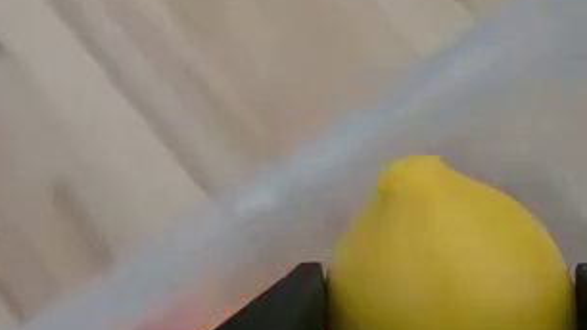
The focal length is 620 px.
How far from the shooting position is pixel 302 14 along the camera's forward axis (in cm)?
17.6

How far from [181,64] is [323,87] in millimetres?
43

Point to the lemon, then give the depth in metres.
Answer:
(449, 327), 0.087 metres

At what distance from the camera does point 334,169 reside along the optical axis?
0.17 m

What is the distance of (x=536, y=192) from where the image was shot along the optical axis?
0.15 metres

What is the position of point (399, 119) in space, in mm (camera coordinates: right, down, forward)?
(29, -12, 166)

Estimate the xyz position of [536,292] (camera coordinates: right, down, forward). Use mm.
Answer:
(37, 19, 89)

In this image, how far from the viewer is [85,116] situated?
198 mm

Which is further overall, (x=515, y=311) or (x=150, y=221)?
(x=150, y=221)

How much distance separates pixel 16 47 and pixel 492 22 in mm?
143

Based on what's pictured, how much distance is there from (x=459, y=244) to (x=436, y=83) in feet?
0.27

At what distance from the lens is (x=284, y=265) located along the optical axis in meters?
0.18

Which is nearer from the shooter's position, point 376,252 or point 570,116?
point 376,252

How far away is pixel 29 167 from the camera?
204 mm

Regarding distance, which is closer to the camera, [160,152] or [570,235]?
[570,235]

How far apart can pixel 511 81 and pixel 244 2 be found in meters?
0.08

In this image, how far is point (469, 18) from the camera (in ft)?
0.53

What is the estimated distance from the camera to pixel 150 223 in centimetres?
19.0
